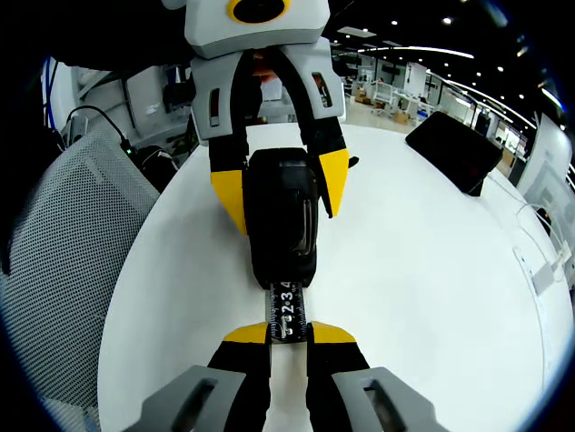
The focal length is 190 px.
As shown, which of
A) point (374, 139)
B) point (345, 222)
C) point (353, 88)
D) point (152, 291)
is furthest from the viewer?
point (353, 88)

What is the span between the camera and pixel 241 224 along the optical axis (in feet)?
0.421

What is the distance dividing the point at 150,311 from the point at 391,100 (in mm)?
4485

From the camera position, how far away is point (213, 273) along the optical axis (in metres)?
0.153

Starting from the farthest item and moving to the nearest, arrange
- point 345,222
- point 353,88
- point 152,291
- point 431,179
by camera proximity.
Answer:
point 353,88, point 431,179, point 345,222, point 152,291

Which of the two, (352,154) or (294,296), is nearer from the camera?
(294,296)

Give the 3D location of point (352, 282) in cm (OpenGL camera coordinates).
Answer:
(5.3, -5.4, -14.4)

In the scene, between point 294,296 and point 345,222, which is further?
point 345,222

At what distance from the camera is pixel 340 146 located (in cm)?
11.6

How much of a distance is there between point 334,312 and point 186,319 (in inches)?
4.57

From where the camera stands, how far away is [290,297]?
12.5 cm

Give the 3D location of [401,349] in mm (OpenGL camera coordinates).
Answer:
(85, -97, -98)

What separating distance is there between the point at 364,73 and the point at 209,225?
5.600 metres

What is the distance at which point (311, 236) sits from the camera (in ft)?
0.372

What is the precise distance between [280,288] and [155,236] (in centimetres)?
16.0

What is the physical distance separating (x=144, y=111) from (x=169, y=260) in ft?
3.857

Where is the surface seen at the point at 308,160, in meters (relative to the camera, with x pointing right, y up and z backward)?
(0.013, 0.036, -0.120)

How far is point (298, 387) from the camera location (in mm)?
88

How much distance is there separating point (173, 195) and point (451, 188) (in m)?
0.455

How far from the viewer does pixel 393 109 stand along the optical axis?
313.4cm

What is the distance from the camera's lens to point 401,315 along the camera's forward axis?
11.9 cm

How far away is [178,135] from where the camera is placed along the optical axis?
896 millimetres

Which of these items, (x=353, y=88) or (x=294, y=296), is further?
(x=353, y=88)
